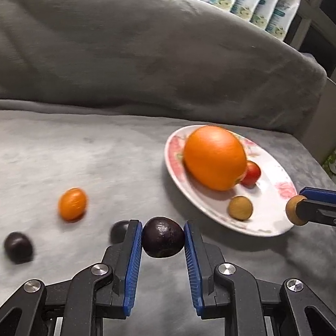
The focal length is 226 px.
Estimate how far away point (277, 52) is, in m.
0.329
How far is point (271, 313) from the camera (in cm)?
6.4
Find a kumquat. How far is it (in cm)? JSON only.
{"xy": [73, 204], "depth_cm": 17.3}
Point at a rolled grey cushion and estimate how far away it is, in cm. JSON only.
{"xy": [94, 42], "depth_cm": 23.5}
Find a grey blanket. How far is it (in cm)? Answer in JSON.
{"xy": [21, 163], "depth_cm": 20.1}
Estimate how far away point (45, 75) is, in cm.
24.6
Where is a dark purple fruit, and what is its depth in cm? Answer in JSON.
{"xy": [163, 237], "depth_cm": 10.9}
